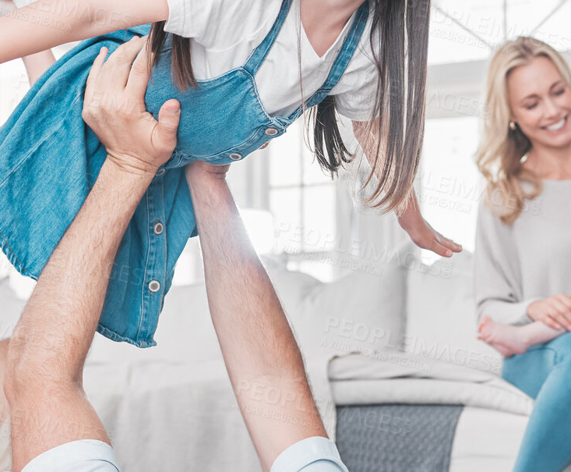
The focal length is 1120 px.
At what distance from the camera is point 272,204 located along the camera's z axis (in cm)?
631

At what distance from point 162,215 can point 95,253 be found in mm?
266

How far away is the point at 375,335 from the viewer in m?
3.25

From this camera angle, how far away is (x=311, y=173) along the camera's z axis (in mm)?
6183

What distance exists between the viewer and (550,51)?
8.44 ft

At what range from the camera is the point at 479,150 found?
266 centimetres

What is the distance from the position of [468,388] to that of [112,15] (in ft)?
4.85

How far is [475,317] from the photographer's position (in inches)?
121

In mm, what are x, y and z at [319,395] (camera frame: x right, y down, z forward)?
(76, 348, 2484)

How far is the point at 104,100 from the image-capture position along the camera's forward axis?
4.08 feet

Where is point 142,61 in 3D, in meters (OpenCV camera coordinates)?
(-0.16, -0.20, 1.28)

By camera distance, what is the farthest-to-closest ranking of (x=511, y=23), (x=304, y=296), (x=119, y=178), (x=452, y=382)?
(x=511, y=23) > (x=304, y=296) > (x=452, y=382) > (x=119, y=178)

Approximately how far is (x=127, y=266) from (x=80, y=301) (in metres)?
0.26

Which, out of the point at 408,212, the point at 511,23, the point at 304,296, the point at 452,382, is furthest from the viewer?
the point at 511,23

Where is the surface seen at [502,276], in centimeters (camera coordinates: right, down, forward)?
(51, 9, 260)

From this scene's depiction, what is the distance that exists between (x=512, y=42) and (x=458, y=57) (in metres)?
3.28

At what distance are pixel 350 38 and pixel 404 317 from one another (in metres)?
2.07

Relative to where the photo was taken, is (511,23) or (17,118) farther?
(511,23)

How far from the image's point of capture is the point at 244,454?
258 centimetres

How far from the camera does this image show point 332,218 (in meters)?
6.08

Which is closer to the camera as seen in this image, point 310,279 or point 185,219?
point 185,219

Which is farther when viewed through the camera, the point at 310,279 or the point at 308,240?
the point at 308,240

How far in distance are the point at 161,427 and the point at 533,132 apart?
1.11 m
